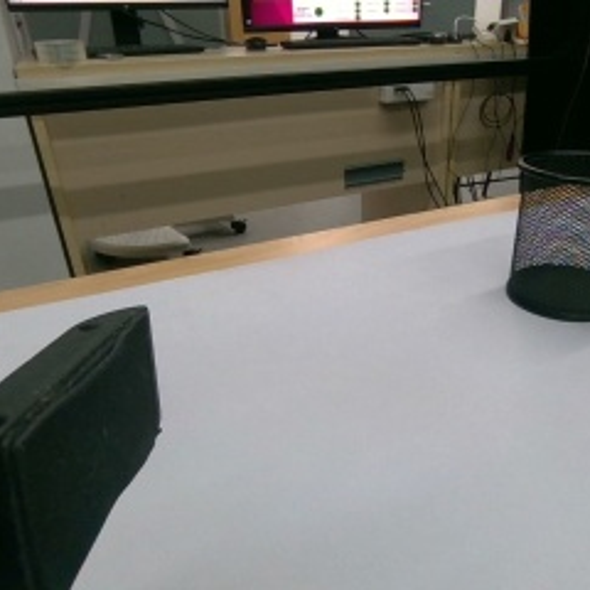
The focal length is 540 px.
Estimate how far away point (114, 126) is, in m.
1.309
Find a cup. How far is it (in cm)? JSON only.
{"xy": [586, 190], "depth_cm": 32.3}
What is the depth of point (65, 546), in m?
0.066
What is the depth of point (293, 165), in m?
1.560
